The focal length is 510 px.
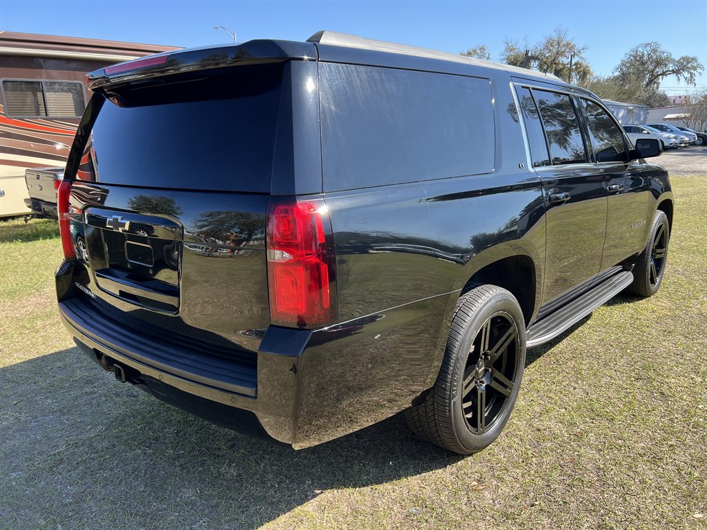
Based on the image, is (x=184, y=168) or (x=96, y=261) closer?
(x=184, y=168)

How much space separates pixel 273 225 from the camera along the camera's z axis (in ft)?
6.00

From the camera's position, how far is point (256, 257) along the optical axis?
1886 millimetres

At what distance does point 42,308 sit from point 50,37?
20.4 ft

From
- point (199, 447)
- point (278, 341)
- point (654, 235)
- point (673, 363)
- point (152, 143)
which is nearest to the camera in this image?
point (278, 341)

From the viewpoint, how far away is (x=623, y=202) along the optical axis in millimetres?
3975

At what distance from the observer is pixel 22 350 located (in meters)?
4.12

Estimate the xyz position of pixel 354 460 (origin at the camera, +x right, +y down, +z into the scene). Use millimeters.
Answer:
(5, 1028, 2697)

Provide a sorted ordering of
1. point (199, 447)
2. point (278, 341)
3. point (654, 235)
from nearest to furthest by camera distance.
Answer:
point (278, 341) → point (199, 447) → point (654, 235)

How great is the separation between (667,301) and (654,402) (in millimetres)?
2164

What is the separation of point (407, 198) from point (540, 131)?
4.91 ft

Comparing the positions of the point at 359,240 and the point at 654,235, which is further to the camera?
the point at 654,235

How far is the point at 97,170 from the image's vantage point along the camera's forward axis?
2.62 metres

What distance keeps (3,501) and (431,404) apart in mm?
2098

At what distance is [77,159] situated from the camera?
2.87 metres

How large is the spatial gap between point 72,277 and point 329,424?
1.86 m

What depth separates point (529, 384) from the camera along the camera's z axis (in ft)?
11.3

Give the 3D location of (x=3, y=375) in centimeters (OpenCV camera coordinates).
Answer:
(-253, 80, 370)

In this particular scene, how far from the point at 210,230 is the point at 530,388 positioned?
7.89 feet

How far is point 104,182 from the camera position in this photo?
252cm

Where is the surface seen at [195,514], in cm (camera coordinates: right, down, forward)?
(-72, 113, 233)

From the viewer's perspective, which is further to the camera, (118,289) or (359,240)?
(118,289)

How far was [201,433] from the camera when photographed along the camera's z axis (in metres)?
2.96
